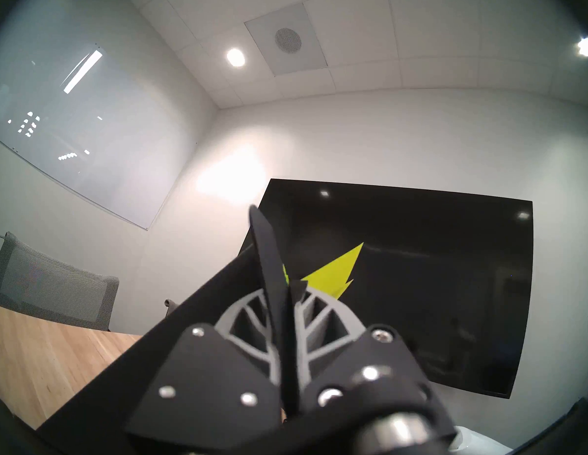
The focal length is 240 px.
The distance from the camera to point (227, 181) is 2.28m.
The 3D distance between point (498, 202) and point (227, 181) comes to 2.10m.
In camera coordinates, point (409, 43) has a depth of 1.52m.
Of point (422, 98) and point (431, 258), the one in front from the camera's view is point (431, 258).
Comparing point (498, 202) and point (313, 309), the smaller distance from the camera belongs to point (313, 309).
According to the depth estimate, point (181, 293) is 1.95m from the camera.
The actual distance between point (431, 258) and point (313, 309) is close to 1.26m.
